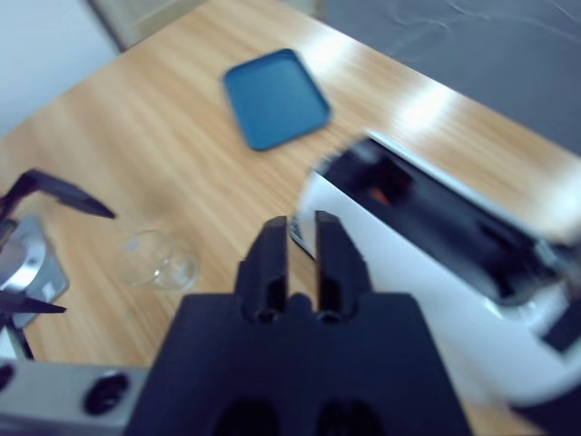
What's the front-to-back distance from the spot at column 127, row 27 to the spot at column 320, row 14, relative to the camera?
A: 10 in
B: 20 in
B
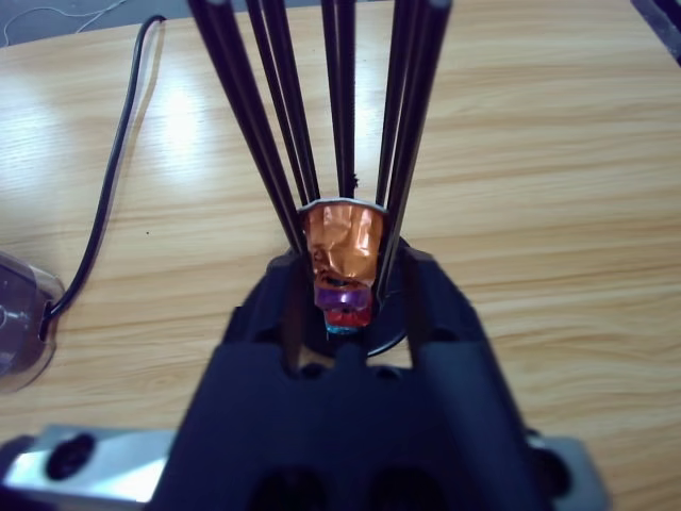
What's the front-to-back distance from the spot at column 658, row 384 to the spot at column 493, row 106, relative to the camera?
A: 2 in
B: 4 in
B
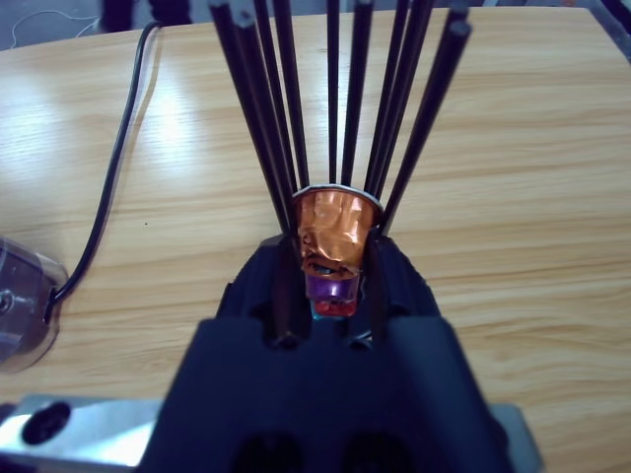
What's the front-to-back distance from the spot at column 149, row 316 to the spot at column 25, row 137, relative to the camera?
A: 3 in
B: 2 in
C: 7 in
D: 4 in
A
